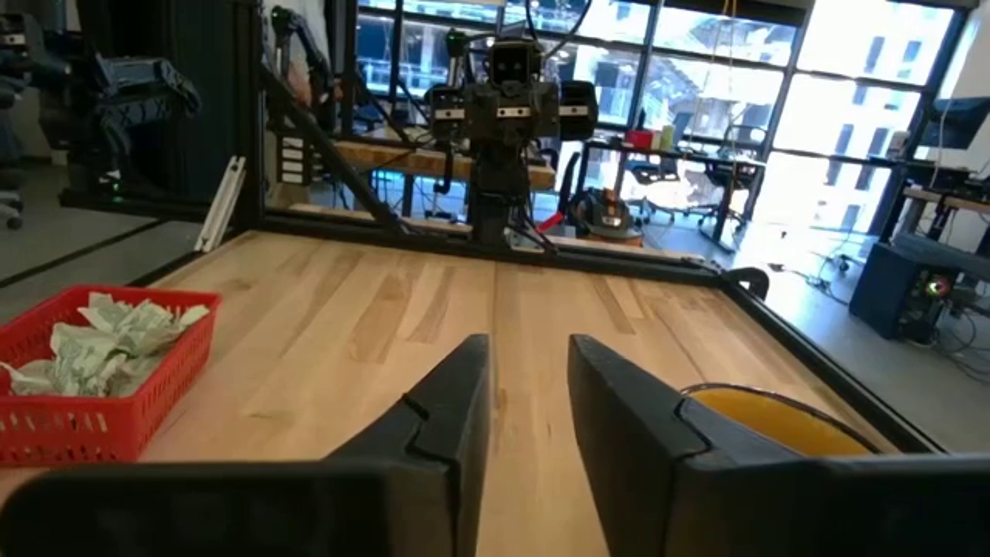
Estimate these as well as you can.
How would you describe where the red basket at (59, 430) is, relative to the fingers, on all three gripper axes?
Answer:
Left by 0.252 metres / down by 0.122 metres / forward by 0.134 metres.
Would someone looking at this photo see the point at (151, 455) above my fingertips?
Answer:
No.
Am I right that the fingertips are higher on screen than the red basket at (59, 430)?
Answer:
Yes.
